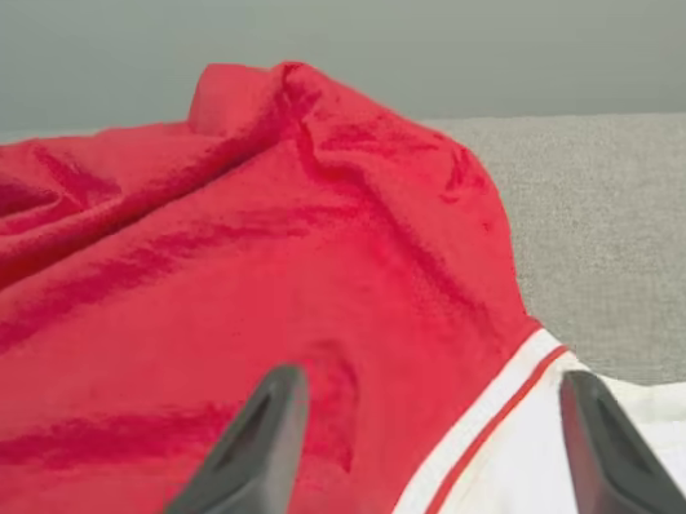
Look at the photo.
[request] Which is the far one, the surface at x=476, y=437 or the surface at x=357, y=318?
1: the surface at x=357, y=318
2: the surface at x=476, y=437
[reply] 1
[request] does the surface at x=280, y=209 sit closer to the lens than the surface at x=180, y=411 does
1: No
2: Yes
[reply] 1
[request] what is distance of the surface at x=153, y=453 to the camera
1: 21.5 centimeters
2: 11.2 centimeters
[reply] 1
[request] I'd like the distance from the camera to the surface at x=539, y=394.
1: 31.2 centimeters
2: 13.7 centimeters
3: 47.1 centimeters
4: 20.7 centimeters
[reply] 4
